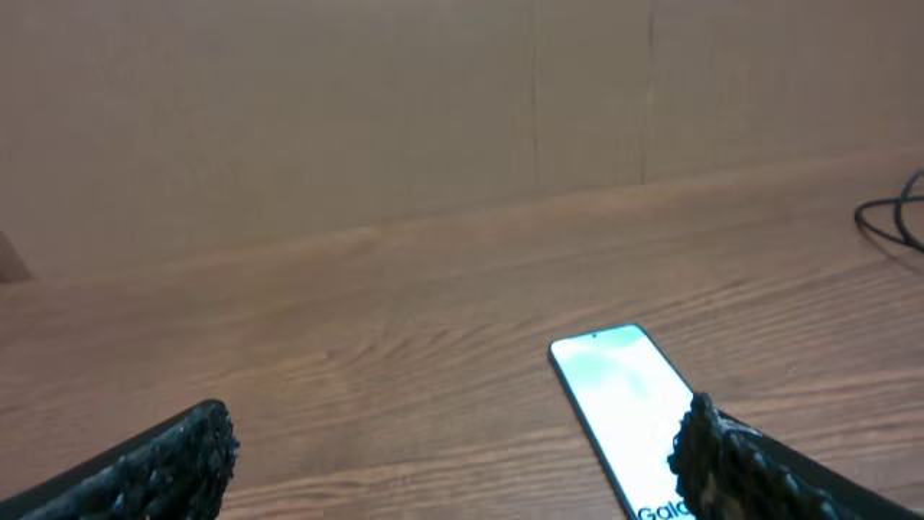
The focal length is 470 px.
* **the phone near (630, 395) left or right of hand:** Right
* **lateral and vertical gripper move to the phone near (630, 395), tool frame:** Right 11 centimetres, then down 14 centimetres
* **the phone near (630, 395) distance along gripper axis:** 17 centimetres
